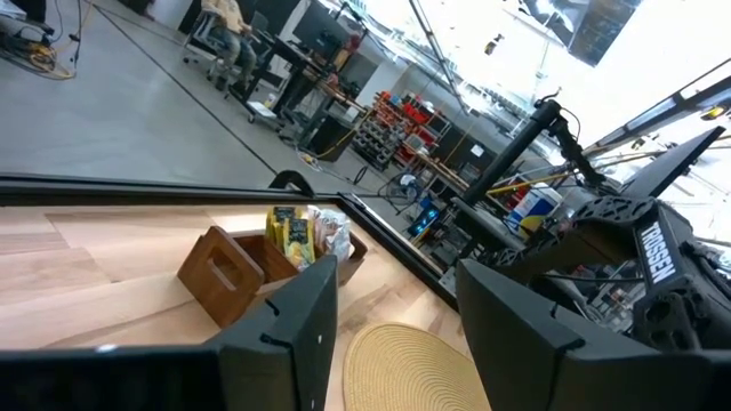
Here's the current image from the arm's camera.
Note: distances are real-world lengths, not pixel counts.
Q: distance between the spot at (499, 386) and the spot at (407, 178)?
4.276 meters

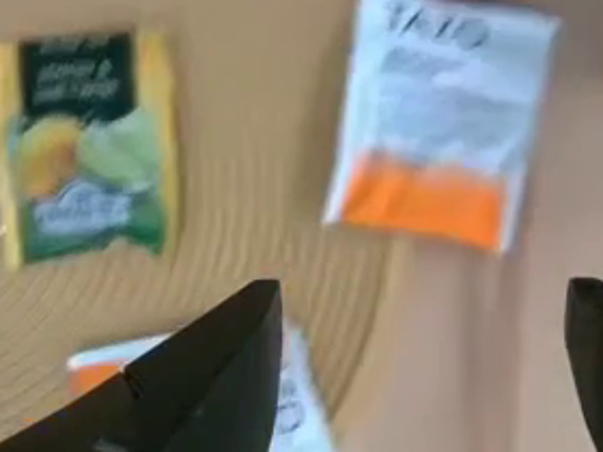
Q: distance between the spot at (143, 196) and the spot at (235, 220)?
0.033 meters

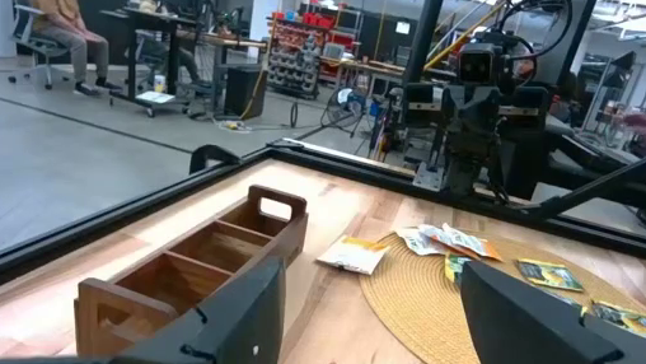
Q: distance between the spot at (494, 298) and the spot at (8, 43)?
5.420 meters

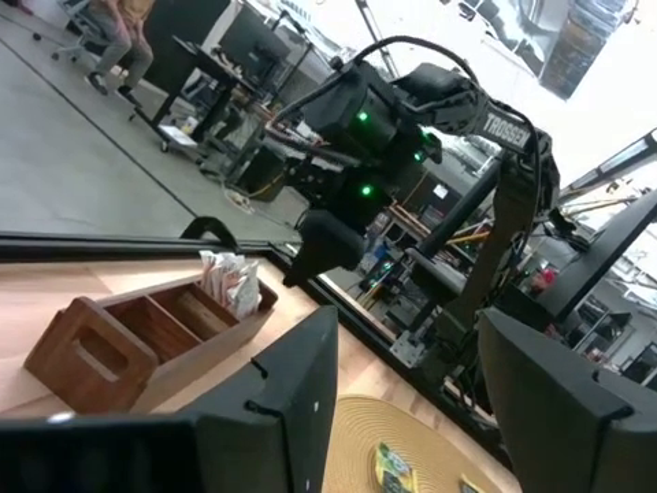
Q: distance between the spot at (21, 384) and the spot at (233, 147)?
4.234 meters

